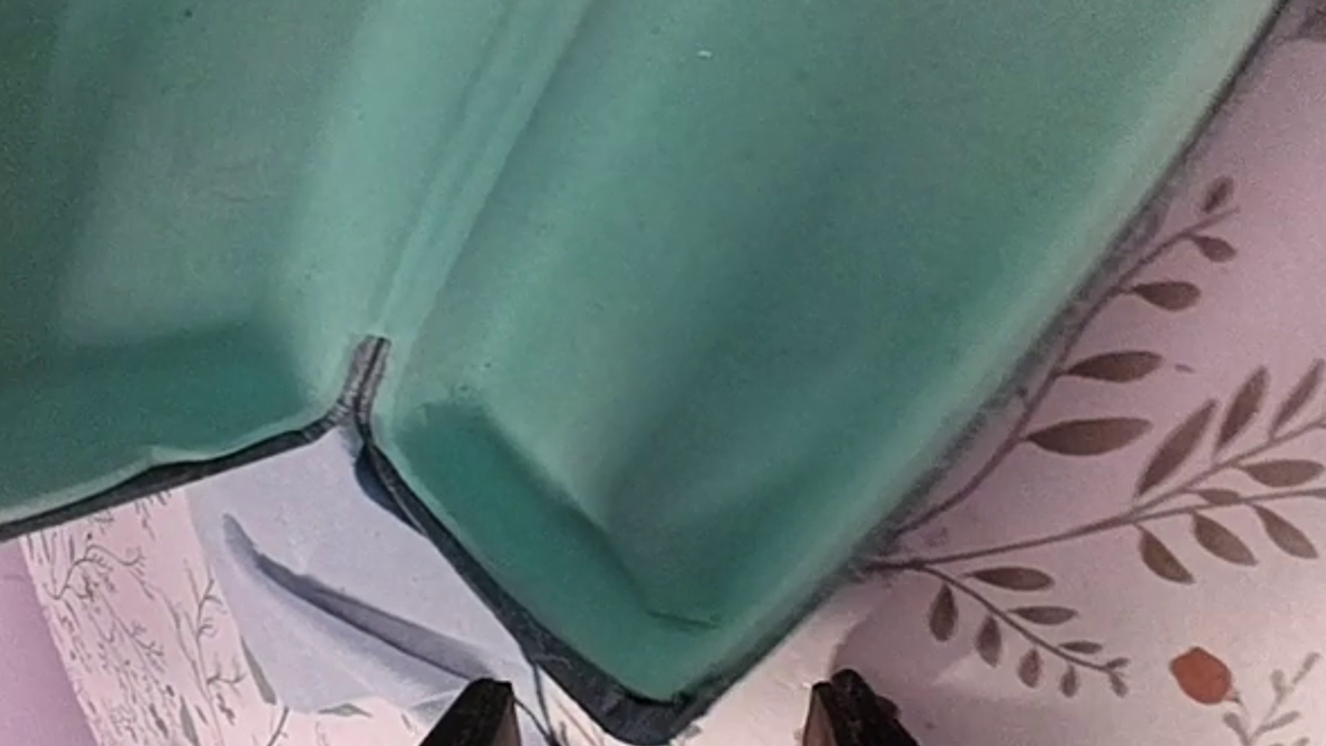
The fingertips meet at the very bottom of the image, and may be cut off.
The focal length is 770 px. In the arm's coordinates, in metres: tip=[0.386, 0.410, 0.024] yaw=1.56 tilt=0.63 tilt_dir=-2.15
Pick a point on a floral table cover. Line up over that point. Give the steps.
Floral table cover: pixel (1112, 620)
Where the gripper would land: (663, 711)
Gap right in the image ≈ 0.054 m
Gap up in the image ≈ 0.018 m
Image right, in the arm's axes = (cos(yaw), sin(yaw)) = (cos(1.56), sin(1.56)) = (0.011, 1.000)
Image up, in the arm's axes = (-sin(yaw), cos(yaw)) = (-1.000, 0.011)
Move = gap right * image right + gap up * image up = 0.054 * (0.011, 1.000) + 0.018 * (-1.000, 0.011) = (-0.017, 0.054) m
Target = tip + move = (0.386, 0.410) + (-0.017, 0.054) = (0.369, 0.464) m
Length of the move = sqrt((-0.017)^2 + 0.054^2) = 0.057 m
Lined up already (within 0.02 m)? 0.057 >= 0.02, so no
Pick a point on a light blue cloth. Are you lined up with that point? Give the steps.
Light blue cloth: pixel (346, 602)
Where the gripper would land: (663, 711)
Gap right in the image ≈ -0.088 m
Gap up in the image ≈ -0.014 m, after correcting for the viewing angle (in raw pixels, the point is above the landing spot)
Image right, in the arm's axes = (cos(yaw), sin(yaw)) = (cos(1.56), sin(1.56)) = (0.011, 1.000)
Image up, in the arm's axes = (-sin(yaw), cos(yaw)) = (-1.000, 0.011)
Move = gap right * image right + gap up * image up = -0.088 * (0.011, 1.000) + (-0.014) * (-1.000, 0.011) = (0.013, -0.088) m
Target = tip + move = (0.386, 0.410) + (0.013, -0.088) = (0.399, 0.322) m
Length of the move = sqrt(0.013^2 + (-0.088)^2) = 0.089 m
Lined up (within 0.02 m)? 0.089 >= 0.02, so no
